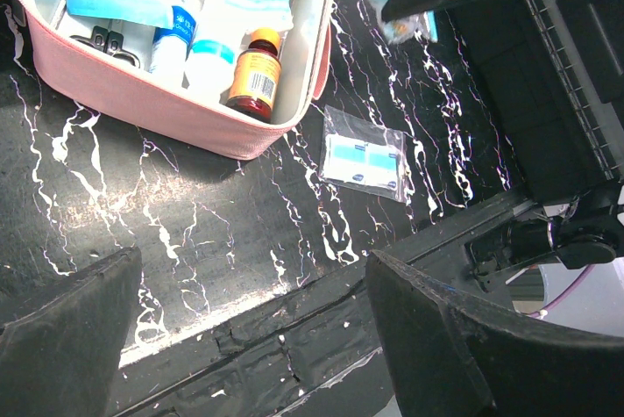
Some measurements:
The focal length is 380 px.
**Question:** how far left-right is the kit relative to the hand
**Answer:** left by 79 mm

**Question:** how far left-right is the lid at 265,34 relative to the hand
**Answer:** right by 10 mm

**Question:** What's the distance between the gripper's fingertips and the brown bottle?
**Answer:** around 253 mm

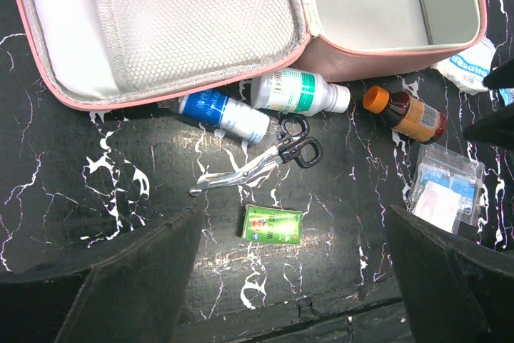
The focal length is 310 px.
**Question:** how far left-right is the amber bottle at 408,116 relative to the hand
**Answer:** right by 129 mm

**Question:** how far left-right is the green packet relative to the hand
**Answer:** left by 22 mm

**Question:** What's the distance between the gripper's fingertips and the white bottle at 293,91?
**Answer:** around 176 mm

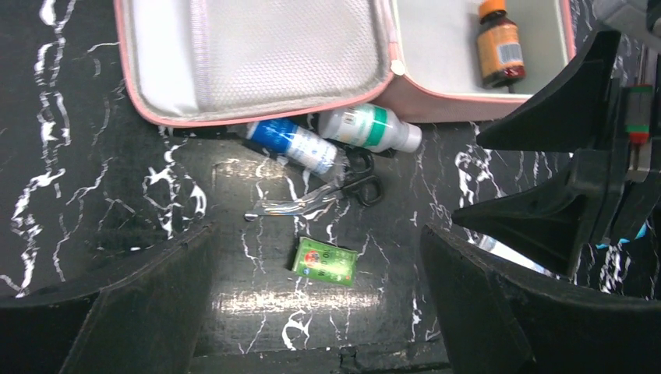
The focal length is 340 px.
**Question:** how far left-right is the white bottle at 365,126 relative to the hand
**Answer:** right by 41 mm

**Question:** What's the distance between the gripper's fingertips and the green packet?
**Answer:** around 171 mm

